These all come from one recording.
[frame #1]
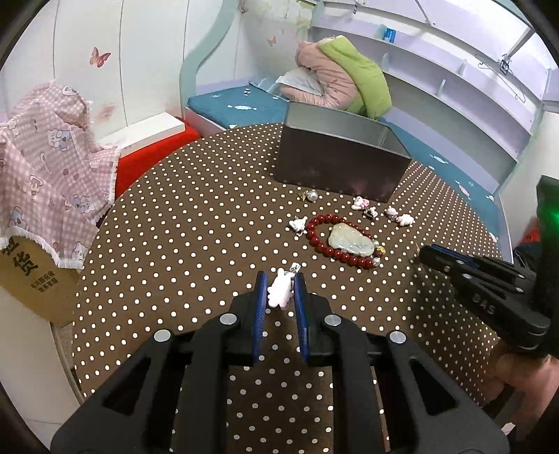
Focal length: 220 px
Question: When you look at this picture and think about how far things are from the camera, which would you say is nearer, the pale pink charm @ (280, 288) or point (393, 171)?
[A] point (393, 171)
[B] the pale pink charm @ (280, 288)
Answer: B

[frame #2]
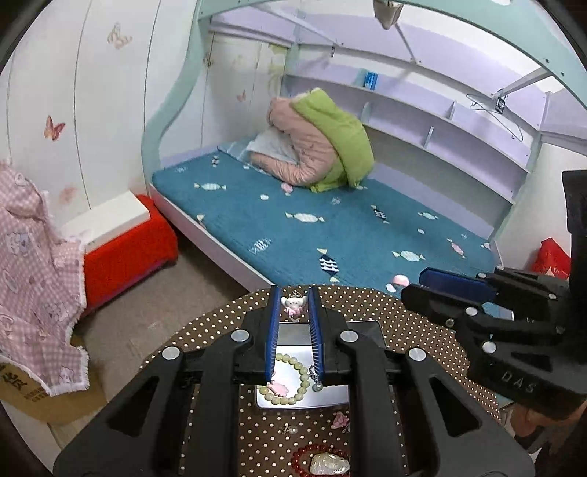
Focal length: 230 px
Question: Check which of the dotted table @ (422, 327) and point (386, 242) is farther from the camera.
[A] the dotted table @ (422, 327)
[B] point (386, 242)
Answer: B

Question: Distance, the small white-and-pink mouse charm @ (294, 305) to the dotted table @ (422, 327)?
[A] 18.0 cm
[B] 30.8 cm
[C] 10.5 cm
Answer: B

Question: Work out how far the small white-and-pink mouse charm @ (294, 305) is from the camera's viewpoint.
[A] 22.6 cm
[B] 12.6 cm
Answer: B

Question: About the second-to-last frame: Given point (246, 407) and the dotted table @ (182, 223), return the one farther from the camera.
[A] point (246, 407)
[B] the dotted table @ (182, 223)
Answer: B

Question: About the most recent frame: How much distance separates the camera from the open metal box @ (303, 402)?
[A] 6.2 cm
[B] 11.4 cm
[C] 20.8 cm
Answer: C

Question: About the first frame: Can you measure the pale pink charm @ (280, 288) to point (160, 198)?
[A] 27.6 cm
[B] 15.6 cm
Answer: B

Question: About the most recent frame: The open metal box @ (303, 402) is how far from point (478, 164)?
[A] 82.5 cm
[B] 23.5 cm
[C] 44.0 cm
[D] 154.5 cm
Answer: D

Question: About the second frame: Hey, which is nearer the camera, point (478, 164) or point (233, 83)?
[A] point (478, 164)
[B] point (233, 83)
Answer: A

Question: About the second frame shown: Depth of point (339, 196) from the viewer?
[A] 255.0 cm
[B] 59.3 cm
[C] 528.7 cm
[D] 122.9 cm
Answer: D

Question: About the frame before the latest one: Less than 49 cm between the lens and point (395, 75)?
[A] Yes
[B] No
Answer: B

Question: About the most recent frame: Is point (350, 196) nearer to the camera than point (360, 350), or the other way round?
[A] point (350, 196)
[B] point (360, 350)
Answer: B

